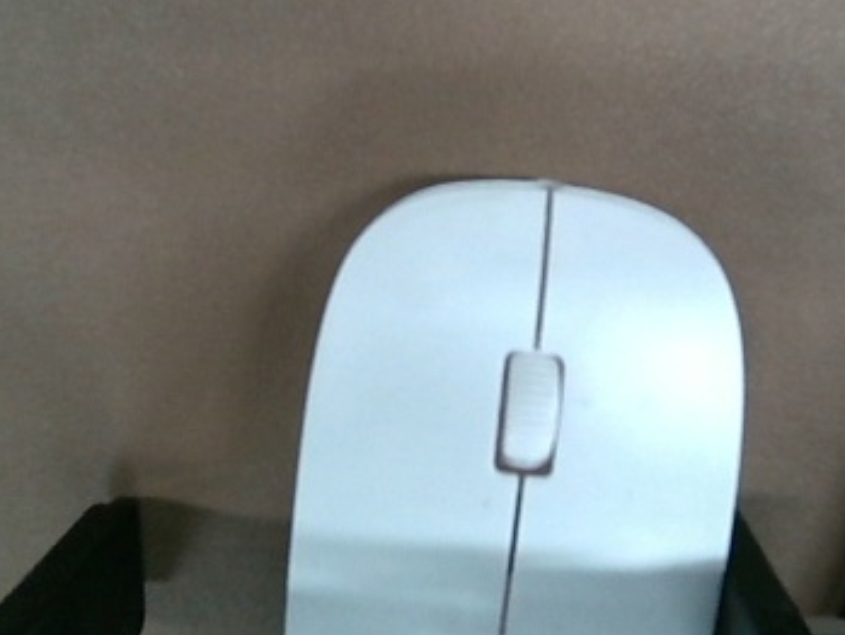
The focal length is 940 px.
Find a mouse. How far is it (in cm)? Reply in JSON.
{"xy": [514, 500], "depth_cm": 11.1}
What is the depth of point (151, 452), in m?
0.135
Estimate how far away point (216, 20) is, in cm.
12.1
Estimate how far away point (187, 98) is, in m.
0.123
